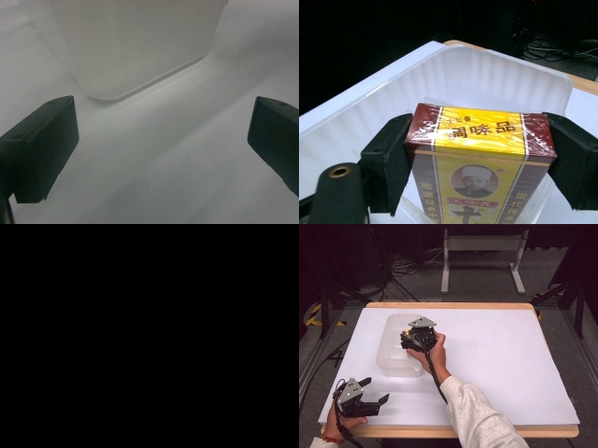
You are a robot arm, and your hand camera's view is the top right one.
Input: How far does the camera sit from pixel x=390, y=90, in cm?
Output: 18.5 centimeters
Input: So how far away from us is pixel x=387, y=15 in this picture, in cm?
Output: 102.4 centimeters
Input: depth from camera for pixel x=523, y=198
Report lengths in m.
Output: 0.091 meters
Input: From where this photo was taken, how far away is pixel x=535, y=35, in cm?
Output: 182.2 centimeters
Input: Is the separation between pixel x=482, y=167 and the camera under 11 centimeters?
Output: yes
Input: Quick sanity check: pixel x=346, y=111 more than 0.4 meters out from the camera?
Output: no
